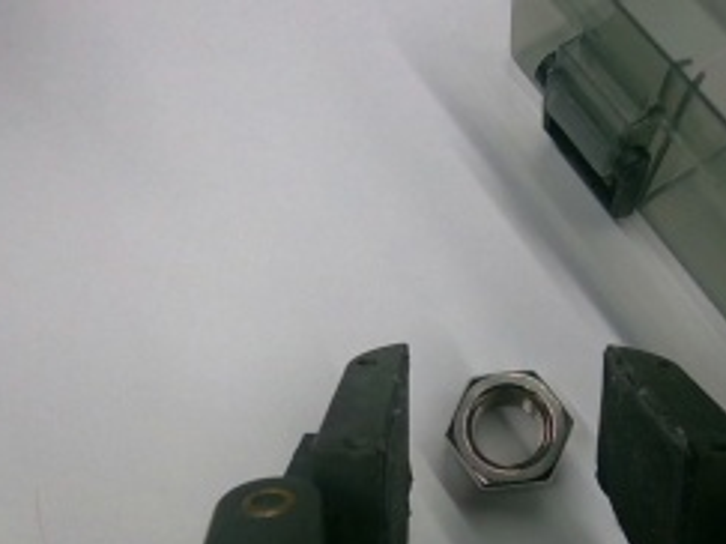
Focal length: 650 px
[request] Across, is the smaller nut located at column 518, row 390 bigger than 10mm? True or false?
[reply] True
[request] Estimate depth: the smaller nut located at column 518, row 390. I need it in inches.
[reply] Somewhere near 4.8in.
